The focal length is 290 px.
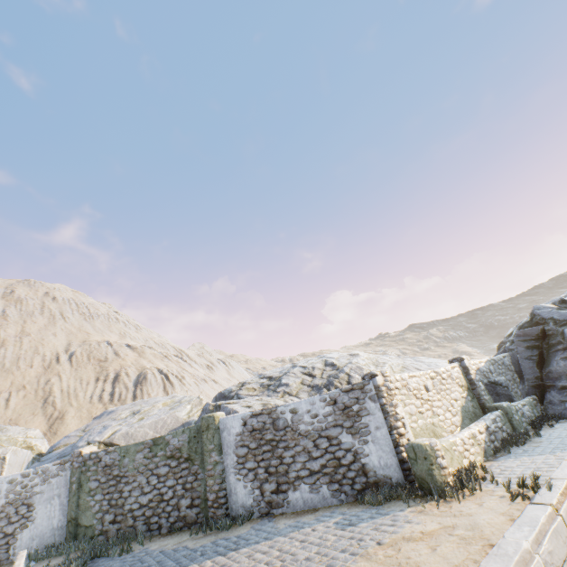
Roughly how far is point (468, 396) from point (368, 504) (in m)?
6.67

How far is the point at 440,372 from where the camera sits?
1136cm

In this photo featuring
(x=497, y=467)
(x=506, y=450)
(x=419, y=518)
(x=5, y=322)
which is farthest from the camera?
(x=5, y=322)

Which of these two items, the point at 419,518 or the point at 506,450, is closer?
the point at 419,518

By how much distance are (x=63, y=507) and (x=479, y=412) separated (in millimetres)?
16847

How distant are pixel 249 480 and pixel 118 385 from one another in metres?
38.8

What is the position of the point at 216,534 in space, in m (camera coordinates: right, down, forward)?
(-1.94, 7.21, 8.28)

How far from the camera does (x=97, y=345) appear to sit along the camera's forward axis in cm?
5240

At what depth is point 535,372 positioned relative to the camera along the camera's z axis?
1354 cm

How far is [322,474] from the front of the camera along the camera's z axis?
8.61 meters

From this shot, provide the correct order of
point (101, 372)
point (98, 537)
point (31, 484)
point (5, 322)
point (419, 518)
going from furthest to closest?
1. point (5, 322)
2. point (101, 372)
3. point (31, 484)
4. point (98, 537)
5. point (419, 518)

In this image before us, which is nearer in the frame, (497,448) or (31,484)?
(497,448)

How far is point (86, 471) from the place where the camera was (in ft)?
37.3

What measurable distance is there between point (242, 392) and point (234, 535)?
437 inches

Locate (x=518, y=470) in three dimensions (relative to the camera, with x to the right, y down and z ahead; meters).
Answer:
(6.05, 4.84, 7.43)

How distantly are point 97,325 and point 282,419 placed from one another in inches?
2769

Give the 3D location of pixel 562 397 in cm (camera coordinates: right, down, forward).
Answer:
(1170, 483, 1214)

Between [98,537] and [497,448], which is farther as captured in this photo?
[98,537]

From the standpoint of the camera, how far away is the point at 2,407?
109ft

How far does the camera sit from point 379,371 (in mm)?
9097

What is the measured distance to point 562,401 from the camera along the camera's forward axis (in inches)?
476

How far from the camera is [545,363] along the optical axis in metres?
13.2

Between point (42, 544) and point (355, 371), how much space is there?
15.7 m
